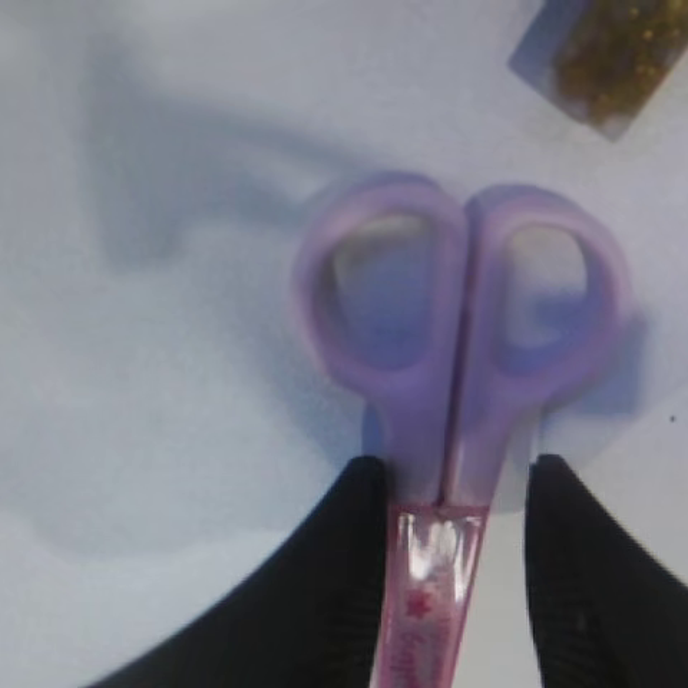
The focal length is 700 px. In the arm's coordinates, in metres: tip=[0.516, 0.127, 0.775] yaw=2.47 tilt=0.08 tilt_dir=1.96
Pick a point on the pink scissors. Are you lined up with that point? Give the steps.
Pink scissors: at (452, 387)
Going straight down, the gripper lands at: (457, 504)
Gap right in the picture ≈ -0.001 m
Gap up in the picture ≈ 0.024 m
Picture right, in the arm's axes = (cos(yaw), sin(yaw)) = (cos(2.47), sin(2.47)) = (-0.783, 0.622)
Picture up, in the arm's axes = (-sin(yaw), cos(yaw)) = (-0.622, -0.783)
Move = gap right × picture right + gap up × picture up = -0.001 × (-0.783, 0.622) + 0.024 × (-0.622, -0.783) = (-0.014, -0.019) m
Target = tip + move = (0.516, 0.127) + (-0.014, -0.019) = (0.502, 0.108) m
Distance to move = √((-0.014)² + (-0.019)²) = 0.024 m
Lined up (within 0.02 m)? 0.024 ≥ 0.02, so no
